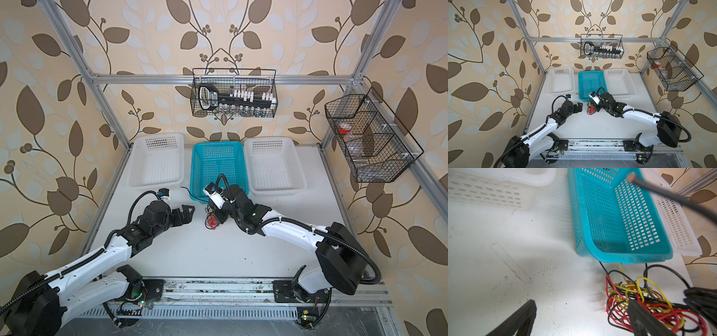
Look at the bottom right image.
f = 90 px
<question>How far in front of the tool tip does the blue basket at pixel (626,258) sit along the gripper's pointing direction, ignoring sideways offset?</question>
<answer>about 6.7 centimetres</answer>
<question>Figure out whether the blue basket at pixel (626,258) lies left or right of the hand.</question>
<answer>right</answer>
